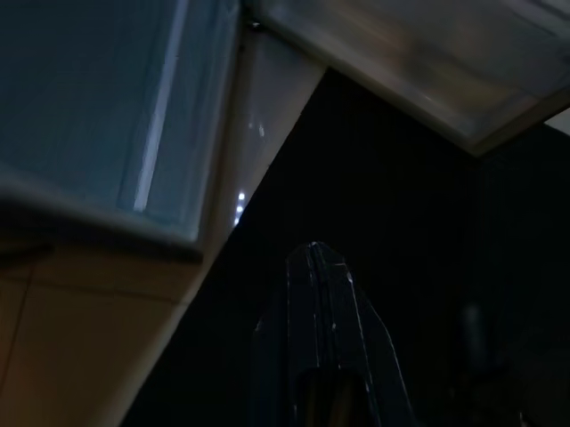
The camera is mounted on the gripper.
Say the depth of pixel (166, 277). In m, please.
0.661 metres
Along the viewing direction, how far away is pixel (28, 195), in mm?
228 millimetres
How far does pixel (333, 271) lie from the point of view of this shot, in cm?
8.5 centimetres
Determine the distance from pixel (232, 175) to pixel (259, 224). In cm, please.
11.0 centimetres
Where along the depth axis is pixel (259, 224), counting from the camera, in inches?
26.7 inches
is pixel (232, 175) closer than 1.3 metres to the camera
Yes
